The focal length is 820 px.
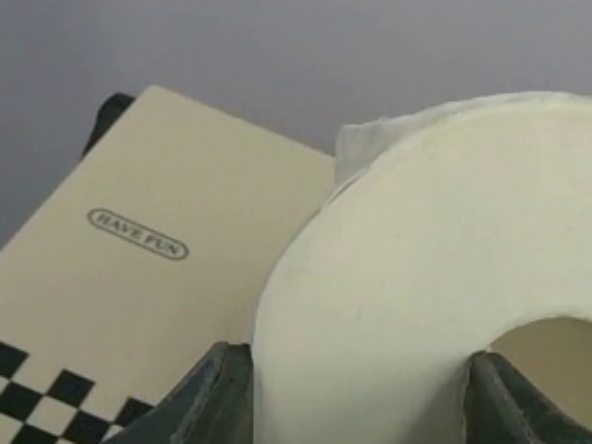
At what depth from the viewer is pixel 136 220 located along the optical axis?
34.1 centimetres

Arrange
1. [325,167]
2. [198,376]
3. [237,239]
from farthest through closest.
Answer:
[325,167], [237,239], [198,376]

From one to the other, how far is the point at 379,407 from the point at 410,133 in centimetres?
4.7

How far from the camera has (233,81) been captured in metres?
0.55

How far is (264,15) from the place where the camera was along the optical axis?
51.2cm

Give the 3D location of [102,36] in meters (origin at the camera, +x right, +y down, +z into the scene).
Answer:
(-0.122, -0.118, 0.543)

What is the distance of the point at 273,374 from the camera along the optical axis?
0.14m

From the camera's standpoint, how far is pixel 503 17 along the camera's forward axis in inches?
19.02

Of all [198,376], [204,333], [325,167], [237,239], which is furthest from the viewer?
[325,167]

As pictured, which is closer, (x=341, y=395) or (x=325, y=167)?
(x=341, y=395)

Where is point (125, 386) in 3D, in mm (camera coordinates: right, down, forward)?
(-58, 57, 285)

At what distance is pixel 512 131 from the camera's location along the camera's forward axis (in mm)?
136

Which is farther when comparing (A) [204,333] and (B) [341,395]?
(A) [204,333]

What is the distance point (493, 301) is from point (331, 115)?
42.4cm

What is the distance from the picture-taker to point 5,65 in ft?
1.87

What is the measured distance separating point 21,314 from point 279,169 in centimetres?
13.6

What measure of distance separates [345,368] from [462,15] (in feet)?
1.29

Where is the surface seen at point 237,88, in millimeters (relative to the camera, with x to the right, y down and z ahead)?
(-37, -88, 550)

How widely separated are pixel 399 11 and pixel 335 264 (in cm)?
38.5

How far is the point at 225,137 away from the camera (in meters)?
0.39

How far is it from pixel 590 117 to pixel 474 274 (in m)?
0.03

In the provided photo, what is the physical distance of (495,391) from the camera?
11.1 cm
